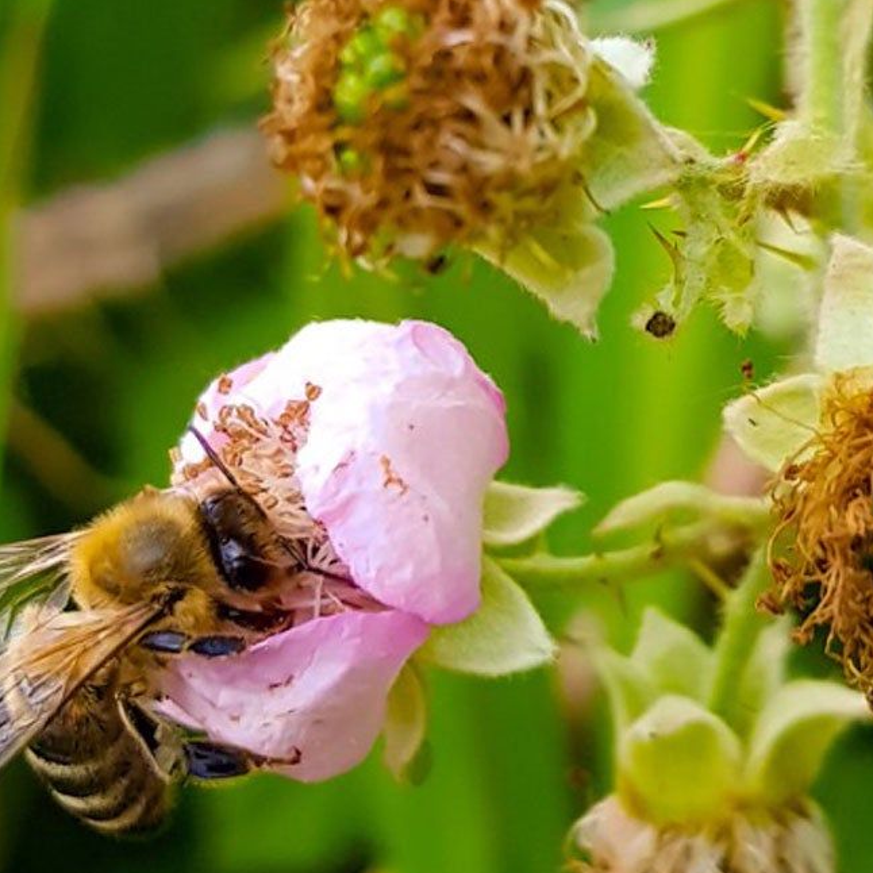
Estimate the pink flower's real width, not how big it looks in the image. Tell me briefly.
Answer: 1.0 centimetres
How far apart, point to point, are the bee near 88,647 and the pink flower near 356,525? Tell me briefly.
Answer: roughly 1.2 centimetres
Along whichever side is longest, how long is the pink flower? Tell me briefly.
Answer: Maybe 1.4 centimetres.
